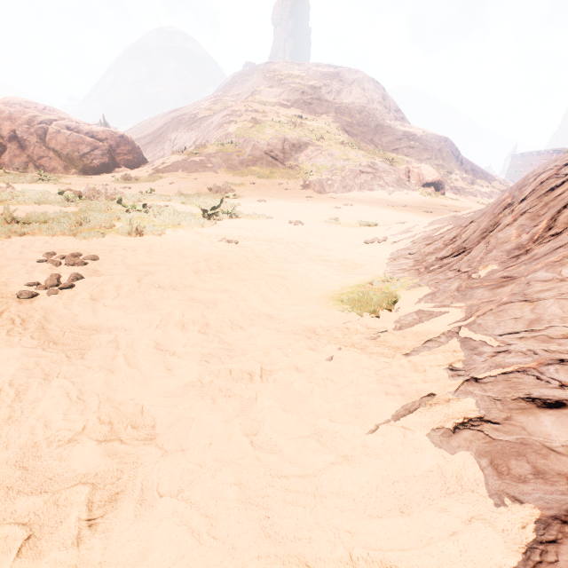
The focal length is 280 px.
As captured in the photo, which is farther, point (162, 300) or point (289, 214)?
point (289, 214)

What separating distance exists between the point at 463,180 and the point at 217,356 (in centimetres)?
5104

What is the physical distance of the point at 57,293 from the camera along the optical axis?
131 inches

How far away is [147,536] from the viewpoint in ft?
3.66

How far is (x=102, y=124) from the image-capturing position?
52.2 m

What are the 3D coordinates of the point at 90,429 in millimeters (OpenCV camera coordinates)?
(-1144, 860, 1683)

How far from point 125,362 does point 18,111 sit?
27.3 m

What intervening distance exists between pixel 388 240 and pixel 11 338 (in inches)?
240

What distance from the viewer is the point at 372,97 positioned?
55.1 meters

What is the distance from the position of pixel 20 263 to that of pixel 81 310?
204 centimetres

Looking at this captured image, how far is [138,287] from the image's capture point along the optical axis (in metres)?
3.68

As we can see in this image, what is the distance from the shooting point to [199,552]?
103cm

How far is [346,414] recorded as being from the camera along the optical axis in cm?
154

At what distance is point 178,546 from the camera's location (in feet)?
3.46

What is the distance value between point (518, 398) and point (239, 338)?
6.69ft

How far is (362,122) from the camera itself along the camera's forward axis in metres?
47.4

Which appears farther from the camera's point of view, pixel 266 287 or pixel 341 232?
pixel 341 232

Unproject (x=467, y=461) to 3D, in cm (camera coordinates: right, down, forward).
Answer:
(73, 71, 114)

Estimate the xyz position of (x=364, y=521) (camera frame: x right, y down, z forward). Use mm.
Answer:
(293, 866, 1036)

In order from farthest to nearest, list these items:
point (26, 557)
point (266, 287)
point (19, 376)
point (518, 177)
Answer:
point (518, 177), point (266, 287), point (19, 376), point (26, 557)

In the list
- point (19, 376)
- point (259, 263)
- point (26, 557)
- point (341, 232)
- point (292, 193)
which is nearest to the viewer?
point (26, 557)

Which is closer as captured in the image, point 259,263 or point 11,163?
point 259,263

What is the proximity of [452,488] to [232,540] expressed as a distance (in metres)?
0.85
